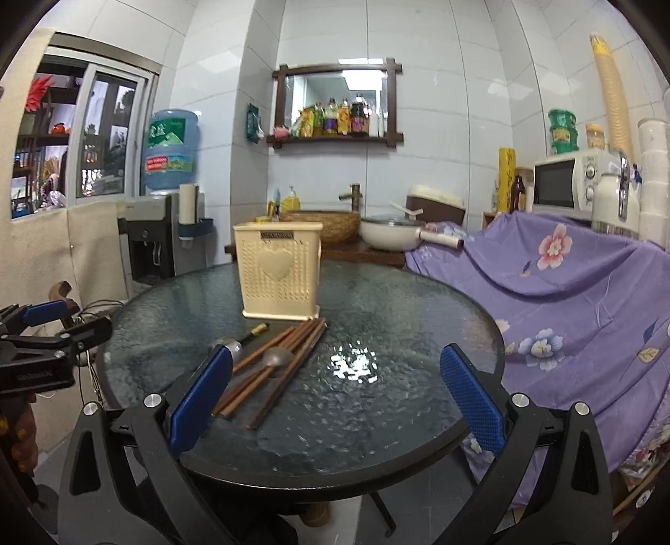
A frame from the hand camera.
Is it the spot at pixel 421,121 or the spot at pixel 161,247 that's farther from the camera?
spot at pixel 421,121
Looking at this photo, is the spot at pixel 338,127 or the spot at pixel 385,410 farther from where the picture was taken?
spot at pixel 338,127
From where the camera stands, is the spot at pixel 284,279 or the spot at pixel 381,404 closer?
spot at pixel 381,404
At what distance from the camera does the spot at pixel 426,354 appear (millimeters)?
336
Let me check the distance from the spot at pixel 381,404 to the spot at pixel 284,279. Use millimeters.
250
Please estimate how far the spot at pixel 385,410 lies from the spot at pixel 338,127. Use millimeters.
1371
